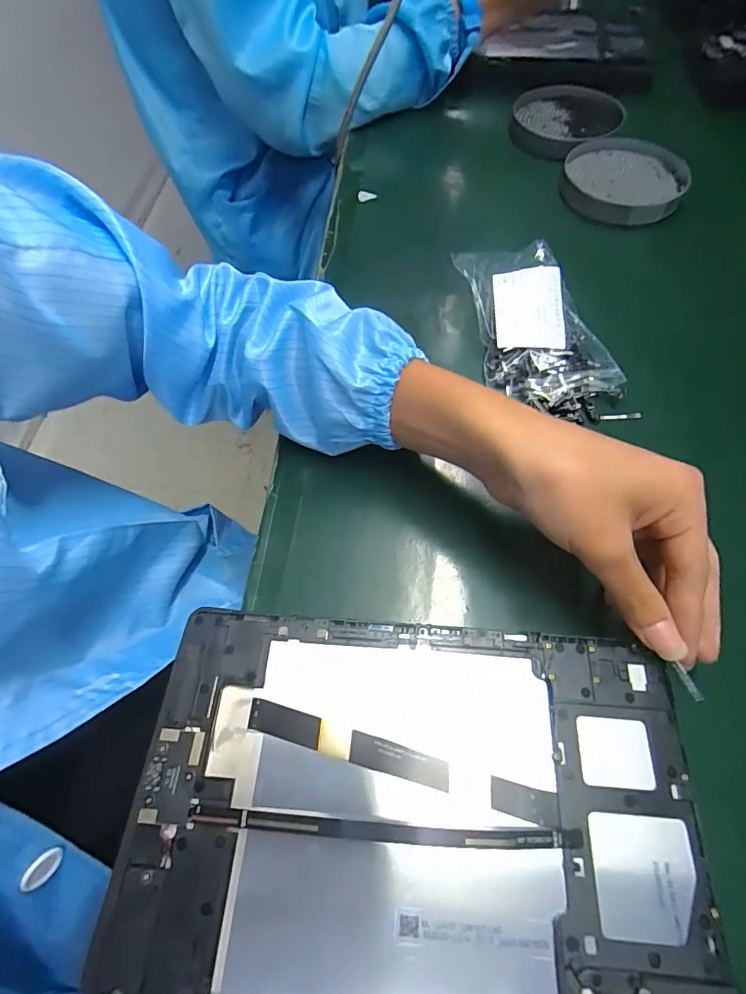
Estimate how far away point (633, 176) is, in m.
0.456
